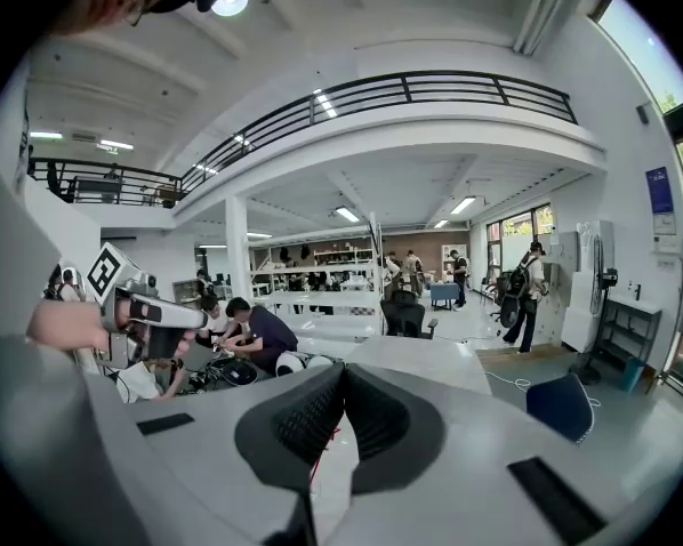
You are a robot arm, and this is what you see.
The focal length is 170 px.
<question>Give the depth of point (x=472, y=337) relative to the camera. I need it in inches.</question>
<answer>111.2</answer>
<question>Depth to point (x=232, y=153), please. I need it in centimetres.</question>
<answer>279.9</answer>
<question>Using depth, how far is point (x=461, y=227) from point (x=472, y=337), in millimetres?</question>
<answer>3981</answer>
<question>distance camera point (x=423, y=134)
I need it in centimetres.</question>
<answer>155.1</answer>
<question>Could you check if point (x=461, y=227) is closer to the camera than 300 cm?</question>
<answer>No.</answer>
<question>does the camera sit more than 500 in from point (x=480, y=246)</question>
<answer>No.</answer>
